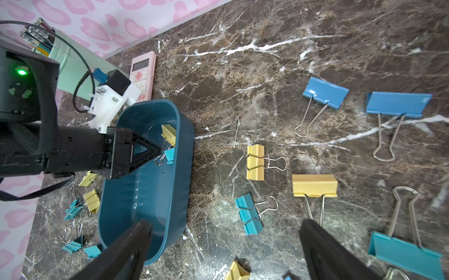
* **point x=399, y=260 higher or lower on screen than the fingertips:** lower
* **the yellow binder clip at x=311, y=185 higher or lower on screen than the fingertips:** higher
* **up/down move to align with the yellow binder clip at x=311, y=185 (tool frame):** 5 centimeters down
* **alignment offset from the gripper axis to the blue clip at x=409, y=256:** 19 centimeters right, 9 centimeters down
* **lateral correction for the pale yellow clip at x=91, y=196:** left
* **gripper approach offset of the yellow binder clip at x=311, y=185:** 10 centimeters
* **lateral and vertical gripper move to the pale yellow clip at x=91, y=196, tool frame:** 33 centimeters left, 20 centimeters down
